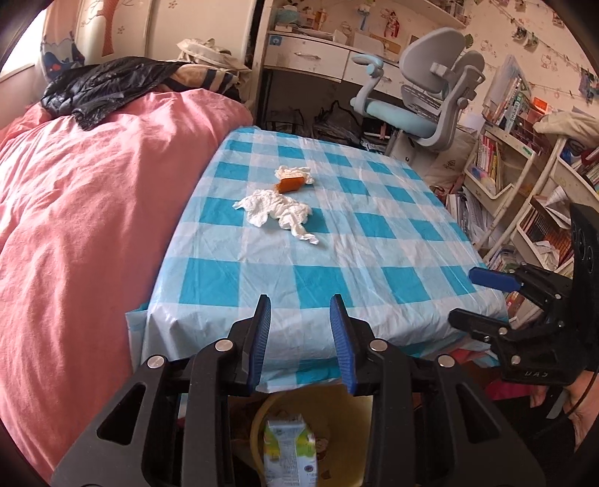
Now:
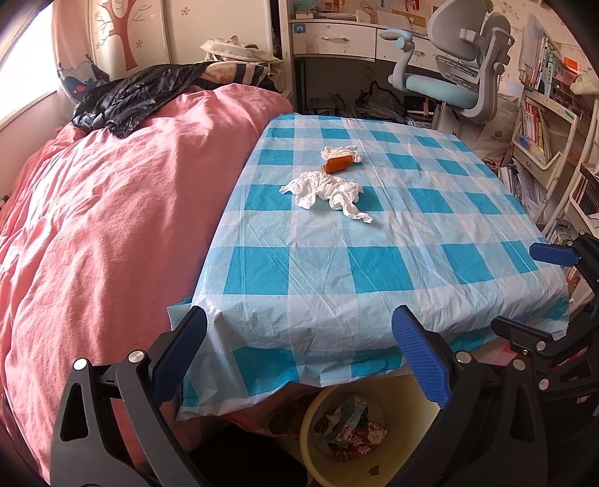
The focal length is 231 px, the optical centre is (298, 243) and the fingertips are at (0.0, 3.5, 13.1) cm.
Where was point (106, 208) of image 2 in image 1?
[68, 206]
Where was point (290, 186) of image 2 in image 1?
[243, 202]
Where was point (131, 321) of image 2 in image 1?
[91, 325]
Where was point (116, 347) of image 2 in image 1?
[78, 350]
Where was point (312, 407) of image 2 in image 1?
[259, 413]
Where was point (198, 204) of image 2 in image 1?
[155, 212]
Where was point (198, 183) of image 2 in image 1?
[157, 191]
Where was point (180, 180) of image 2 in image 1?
[140, 185]
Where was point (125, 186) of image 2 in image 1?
[88, 185]
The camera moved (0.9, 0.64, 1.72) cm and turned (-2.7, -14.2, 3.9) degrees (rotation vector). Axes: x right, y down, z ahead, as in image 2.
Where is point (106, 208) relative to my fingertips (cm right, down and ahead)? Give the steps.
Match in image 1: (68, 206)
Lens distortion: too large to triangulate
Depth by eye ≈ 20.2 cm
Right of the camera ≈ -22.8 cm
Down from the camera ≈ -4.2 cm
From the fingertips = (right, down, depth) - fingertips = (-22.8, -4.2, 20.2) - (0.0, 3.5, 13.1) = (-22.8, -7.7, 7.1) cm
Is that point where the fingertips would close? no
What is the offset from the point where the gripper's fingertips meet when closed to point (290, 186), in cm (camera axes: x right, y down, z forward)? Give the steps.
Match in image 1: (243, 202)
Lens distortion: small
Corrected for the turn = (243, 202) rotated by (2.7, 14.2, -3.9) degrees = (298, 194)
Shift in x = 298 - 290 = 8 px, too small to triangulate
Depth by eye ≈ 28.2 cm
Right of the camera = (x - centre x) * depth / focal length = (290 - 298) * 28.2 / 231 = -1.0 cm
Down from the camera = (y - centre y) * depth / focal length = (186 - 243) * 28.2 / 231 = -7.0 cm
From the fingertips = (right, down, depth) - fingertips = (-1.0, -7.0, 28.2) - (0.0, 3.5, 13.1) = (-1.0, -10.5, 15.1) cm
Is that point where the fingertips would close? no
